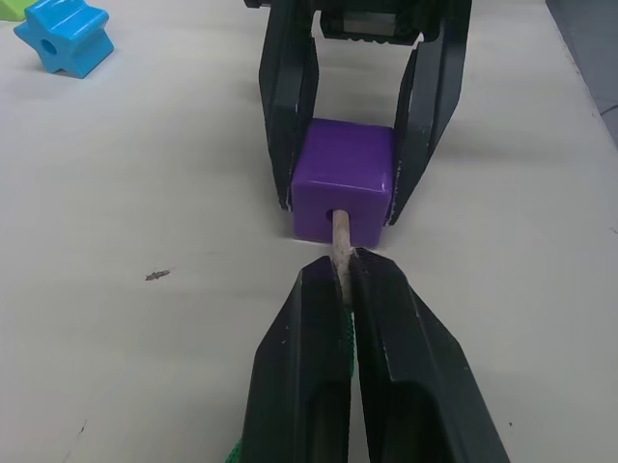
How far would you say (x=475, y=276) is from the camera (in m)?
0.121

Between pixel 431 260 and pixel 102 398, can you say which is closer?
pixel 102 398

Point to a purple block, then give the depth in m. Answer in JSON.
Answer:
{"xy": [346, 190], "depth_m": 0.109}

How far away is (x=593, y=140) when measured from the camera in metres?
0.159

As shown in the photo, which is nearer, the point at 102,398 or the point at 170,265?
the point at 102,398

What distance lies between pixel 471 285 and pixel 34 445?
0.423 feet

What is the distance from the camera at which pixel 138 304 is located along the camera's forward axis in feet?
0.380

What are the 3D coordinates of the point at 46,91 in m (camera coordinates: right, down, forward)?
(-0.127, -0.067, 0.180)

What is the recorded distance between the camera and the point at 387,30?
0.137 metres

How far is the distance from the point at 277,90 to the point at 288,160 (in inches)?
0.83

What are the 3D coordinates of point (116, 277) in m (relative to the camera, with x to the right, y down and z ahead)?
(-0.062, 0.015, 0.121)

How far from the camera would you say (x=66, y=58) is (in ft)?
0.578

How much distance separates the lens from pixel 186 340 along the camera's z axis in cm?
10.9

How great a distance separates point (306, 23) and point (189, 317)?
9.8 centimetres

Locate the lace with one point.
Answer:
(340, 247)

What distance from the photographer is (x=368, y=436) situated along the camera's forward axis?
0.073 meters

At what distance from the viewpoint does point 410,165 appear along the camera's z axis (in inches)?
4.35

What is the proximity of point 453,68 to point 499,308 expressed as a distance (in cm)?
7.3
